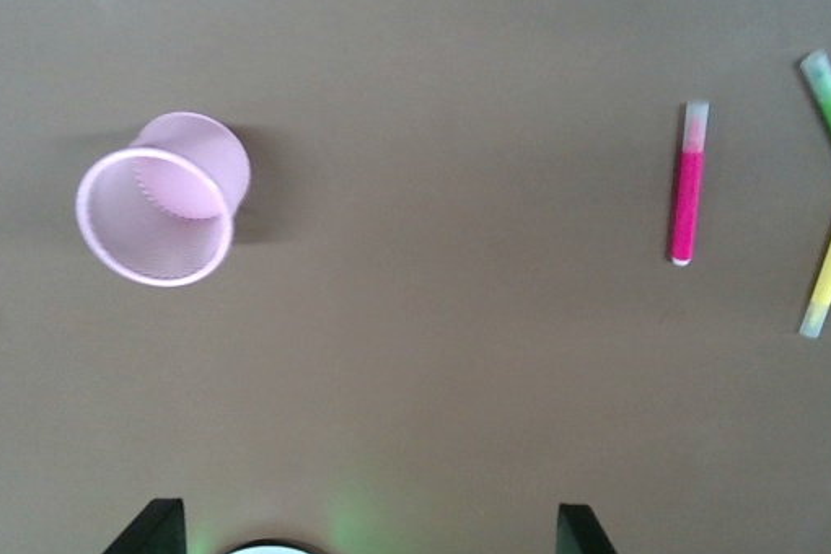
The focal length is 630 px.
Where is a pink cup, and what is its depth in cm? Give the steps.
Location: (157, 202)
Edge pixels: (99, 258), (243, 150)
Span in pixels = √((243 - 99)² + (258 - 150)²) = 180 px
Actual span ≈ 12.3 cm
Distance from the camera = focal length × actual span / span in pixels = 630 × 12.3 / 180 = 43.0 cm
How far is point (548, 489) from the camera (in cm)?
65.8
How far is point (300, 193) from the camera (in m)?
0.48
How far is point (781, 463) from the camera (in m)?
0.66
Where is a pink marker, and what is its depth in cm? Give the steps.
Location: (690, 178)
Edge pixels: (680, 264), (698, 101)
Span in pixels = √((698 - 680)² + (264 - 101)²) = 164 px
Actual span ≈ 13.1 cm
Distance from the camera = focal length × actual span / span in pixels = 630 × 13.1 / 164 = 50.3 cm
